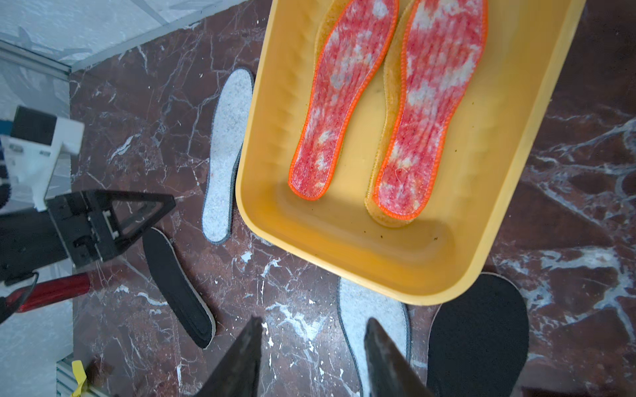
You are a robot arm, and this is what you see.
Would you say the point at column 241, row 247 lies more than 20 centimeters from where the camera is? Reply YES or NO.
YES

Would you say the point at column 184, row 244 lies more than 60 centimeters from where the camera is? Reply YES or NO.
NO

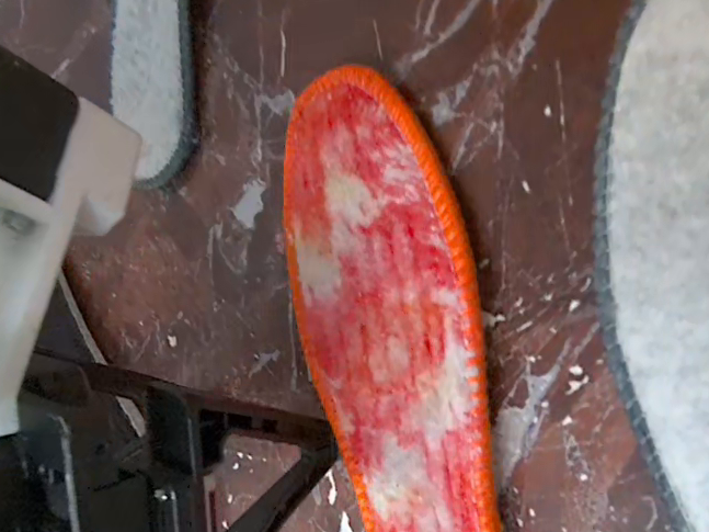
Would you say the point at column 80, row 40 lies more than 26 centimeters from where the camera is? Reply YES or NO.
YES

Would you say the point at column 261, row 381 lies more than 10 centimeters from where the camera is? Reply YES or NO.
YES

